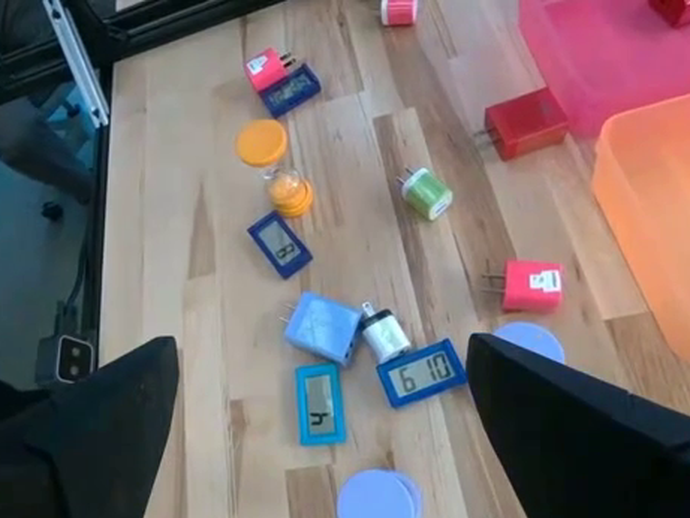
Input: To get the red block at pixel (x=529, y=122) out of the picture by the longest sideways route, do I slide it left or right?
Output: left
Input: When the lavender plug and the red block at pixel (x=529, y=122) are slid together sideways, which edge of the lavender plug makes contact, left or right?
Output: right
